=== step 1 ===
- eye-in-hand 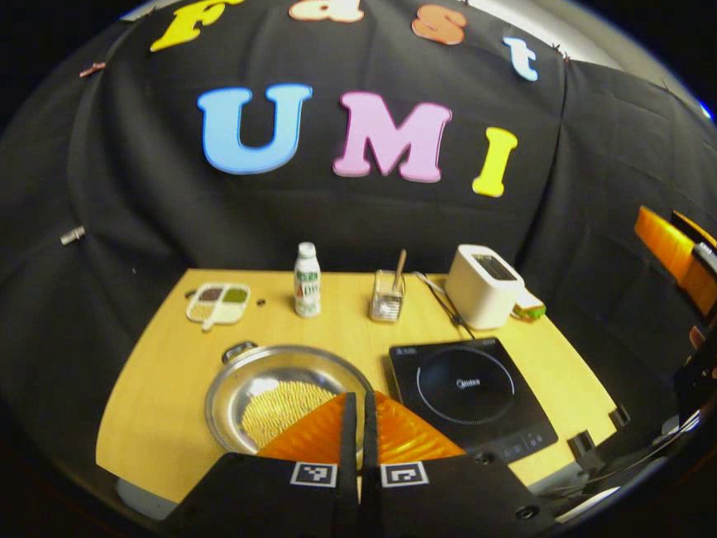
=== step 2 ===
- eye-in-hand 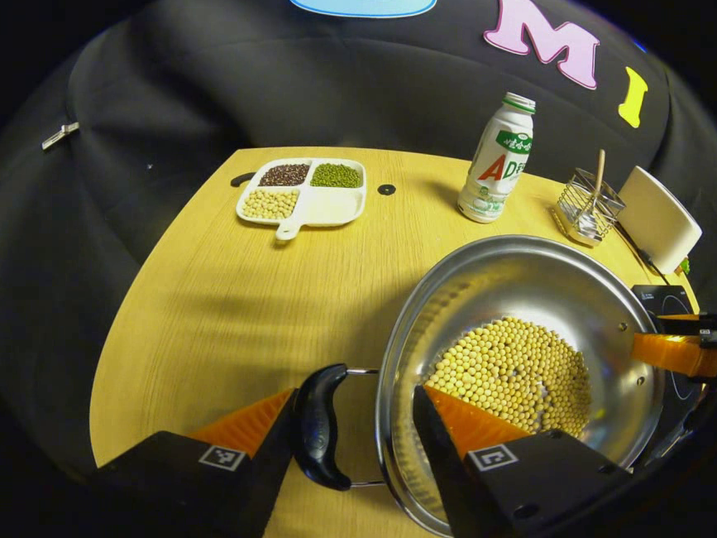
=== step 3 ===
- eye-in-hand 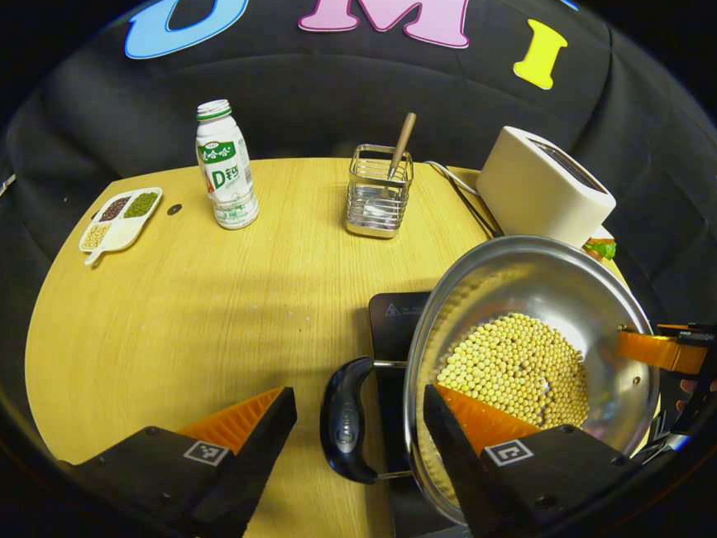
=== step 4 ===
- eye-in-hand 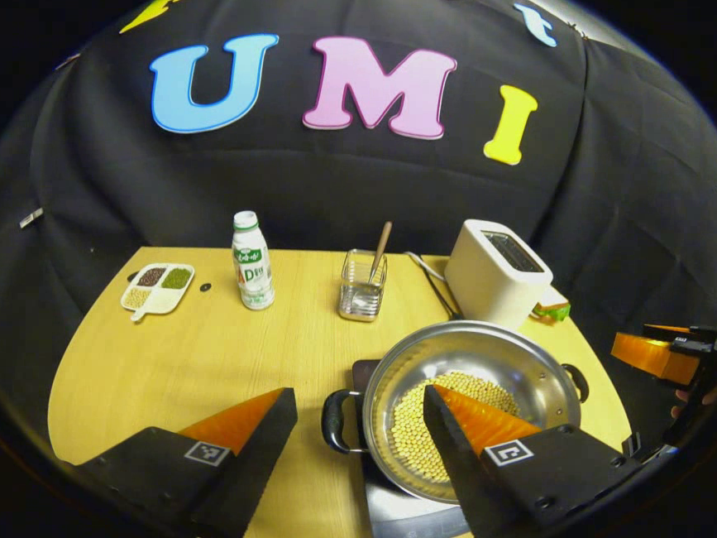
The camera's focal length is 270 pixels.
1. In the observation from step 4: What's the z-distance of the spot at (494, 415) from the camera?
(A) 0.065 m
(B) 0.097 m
(B)
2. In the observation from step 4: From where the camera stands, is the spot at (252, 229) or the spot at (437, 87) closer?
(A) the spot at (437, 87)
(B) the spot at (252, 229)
(B)
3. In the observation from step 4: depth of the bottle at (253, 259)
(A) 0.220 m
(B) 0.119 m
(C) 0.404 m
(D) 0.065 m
(C)
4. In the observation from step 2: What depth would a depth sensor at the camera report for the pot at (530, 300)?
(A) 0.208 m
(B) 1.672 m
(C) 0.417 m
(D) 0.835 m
(A)
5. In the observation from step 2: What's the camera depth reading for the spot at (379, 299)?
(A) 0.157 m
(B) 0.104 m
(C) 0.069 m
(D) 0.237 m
(D)
